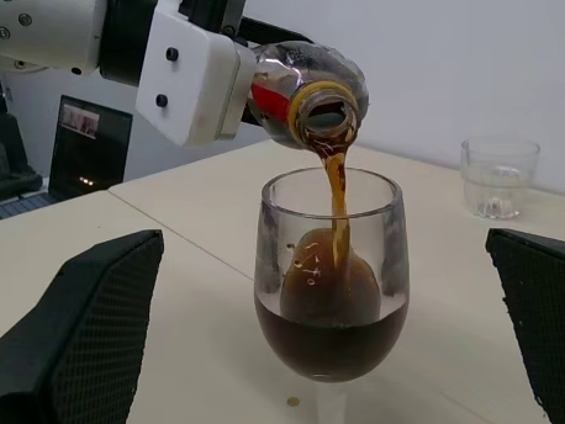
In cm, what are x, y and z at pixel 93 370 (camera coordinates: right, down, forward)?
(-2.6, 2.2, 6.7)

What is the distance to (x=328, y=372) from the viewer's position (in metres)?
0.21

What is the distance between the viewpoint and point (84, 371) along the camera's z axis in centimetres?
6.4

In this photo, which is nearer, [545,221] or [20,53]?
[20,53]

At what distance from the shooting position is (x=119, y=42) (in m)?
0.23

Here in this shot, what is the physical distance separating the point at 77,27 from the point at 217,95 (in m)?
0.08

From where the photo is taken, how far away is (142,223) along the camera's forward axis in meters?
0.58

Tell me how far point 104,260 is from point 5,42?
0.19 m

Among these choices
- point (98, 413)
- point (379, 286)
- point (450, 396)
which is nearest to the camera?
point (98, 413)

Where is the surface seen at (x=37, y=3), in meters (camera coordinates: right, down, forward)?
(-0.108, -0.093, 0.209)

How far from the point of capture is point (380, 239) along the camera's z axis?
0.613ft

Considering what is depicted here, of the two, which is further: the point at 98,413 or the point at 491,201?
the point at 491,201

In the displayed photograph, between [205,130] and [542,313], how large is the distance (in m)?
0.14

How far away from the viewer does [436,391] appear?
1.049 ft

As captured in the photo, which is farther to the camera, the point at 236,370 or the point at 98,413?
the point at 236,370

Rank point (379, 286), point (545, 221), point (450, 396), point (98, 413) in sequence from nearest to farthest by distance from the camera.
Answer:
point (98, 413), point (379, 286), point (450, 396), point (545, 221)

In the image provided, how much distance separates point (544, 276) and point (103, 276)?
72mm

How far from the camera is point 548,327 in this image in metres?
0.08

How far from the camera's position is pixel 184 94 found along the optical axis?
189mm

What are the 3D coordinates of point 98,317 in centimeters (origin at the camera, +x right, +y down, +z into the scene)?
(-2.6, 1.5, 6.8)

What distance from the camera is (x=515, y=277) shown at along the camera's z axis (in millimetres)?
93

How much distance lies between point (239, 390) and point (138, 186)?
432 mm
